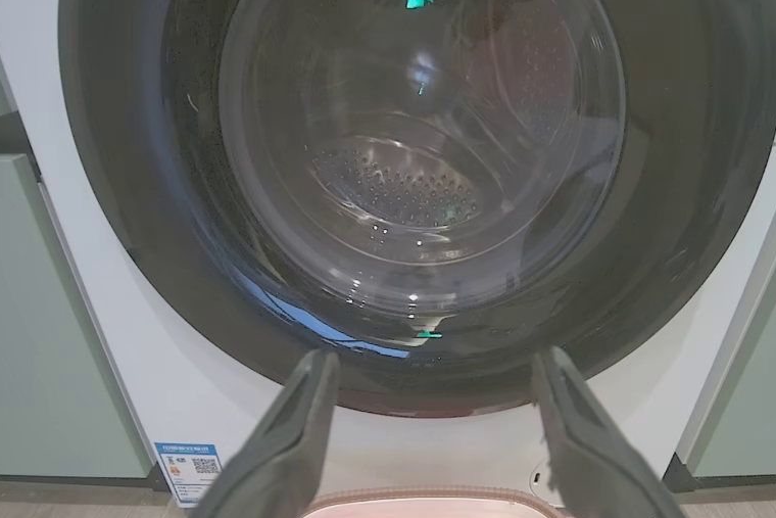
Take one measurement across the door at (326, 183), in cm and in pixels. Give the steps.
Physical size ≈ 48.4 cm
Edges: (90, 183), (758, 183)
Apparent size = 758 - 90 = 668 px
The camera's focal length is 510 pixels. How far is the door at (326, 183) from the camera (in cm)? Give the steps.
Depth = focal length · physical size / apparent size = 510 · 48.4 / 668 = 37.0 cm
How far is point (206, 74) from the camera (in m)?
0.36
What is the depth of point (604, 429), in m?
0.08
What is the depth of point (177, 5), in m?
0.32
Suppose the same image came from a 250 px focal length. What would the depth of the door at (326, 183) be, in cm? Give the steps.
Depth = focal length · physical size / apparent size = 250 · 48.4 / 668 = 18.1 cm
